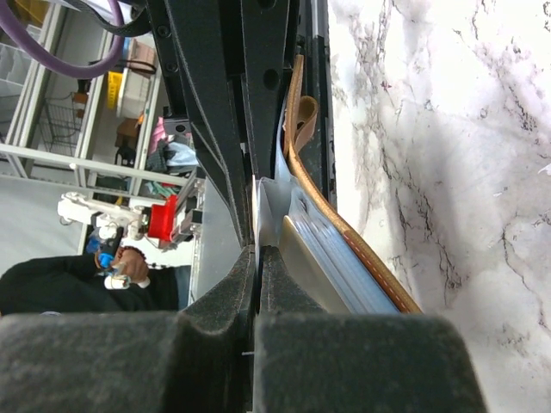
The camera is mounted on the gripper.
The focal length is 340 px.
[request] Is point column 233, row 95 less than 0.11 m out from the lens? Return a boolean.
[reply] False
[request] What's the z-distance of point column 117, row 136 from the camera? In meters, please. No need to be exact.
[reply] The camera is 2.21 m from point column 117, row 136.
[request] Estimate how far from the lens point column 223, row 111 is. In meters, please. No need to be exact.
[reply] Around 0.15 m.
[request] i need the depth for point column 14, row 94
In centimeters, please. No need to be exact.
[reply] About 203 cm from the camera.
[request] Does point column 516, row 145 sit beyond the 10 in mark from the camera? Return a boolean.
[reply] False
